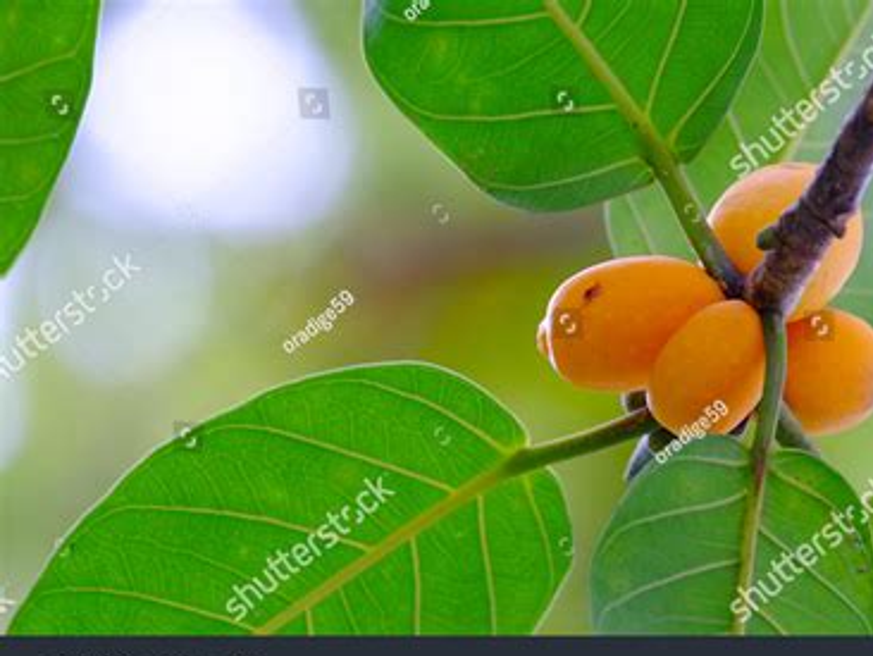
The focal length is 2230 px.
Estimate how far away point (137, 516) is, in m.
0.262
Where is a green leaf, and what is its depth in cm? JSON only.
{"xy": [704, 549], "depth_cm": 24.8}
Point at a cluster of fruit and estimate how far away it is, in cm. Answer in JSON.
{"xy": [719, 330], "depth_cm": 23.6}
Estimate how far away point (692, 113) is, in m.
0.262
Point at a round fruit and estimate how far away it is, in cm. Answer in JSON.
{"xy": [621, 318], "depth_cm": 24.0}
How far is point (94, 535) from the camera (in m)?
0.261
